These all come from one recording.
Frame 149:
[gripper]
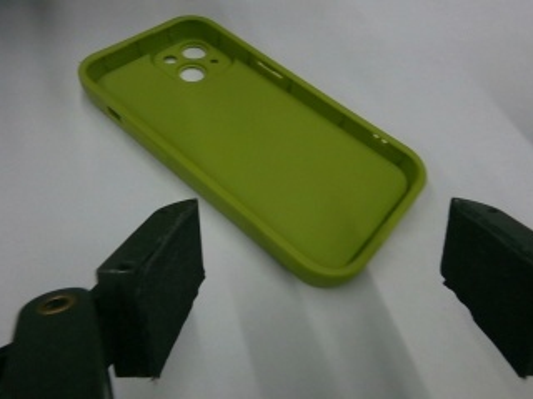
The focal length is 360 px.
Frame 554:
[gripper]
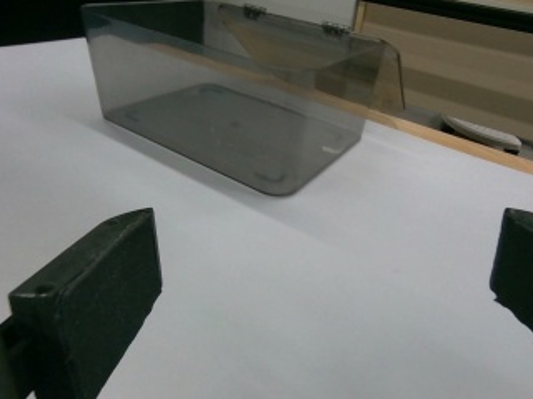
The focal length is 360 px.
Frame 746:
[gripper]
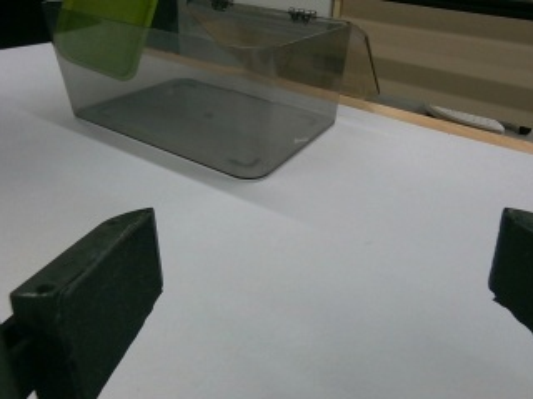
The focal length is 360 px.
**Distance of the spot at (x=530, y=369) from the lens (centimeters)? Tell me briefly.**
Roughly 15.6 cm.

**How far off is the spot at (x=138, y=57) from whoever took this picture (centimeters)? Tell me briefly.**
Somewhere near 27.1 cm.

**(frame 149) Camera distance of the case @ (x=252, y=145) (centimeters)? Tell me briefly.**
Looks like 16.5 cm.

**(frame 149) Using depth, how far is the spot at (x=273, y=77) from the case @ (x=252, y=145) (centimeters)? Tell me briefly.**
4.5 cm or so.

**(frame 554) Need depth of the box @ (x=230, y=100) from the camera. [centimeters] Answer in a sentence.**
The camera is 25.3 cm from the box @ (x=230, y=100).

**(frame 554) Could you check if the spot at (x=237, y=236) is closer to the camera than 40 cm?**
yes

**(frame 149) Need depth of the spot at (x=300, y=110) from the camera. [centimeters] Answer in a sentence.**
The depth is 18.0 cm.

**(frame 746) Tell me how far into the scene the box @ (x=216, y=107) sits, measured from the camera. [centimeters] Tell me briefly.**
Roughly 25.6 cm.

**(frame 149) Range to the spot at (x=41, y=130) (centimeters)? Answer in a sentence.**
It's roughly 16.2 cm from the lens.

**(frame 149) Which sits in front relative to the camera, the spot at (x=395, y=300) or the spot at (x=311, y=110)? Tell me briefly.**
Should be the spot at (x=395, y=300).

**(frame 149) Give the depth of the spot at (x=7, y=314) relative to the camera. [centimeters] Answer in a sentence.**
I'd estimate 12.0 cm.

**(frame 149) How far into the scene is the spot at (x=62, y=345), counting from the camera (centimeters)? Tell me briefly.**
Looks like 5.2 cm.

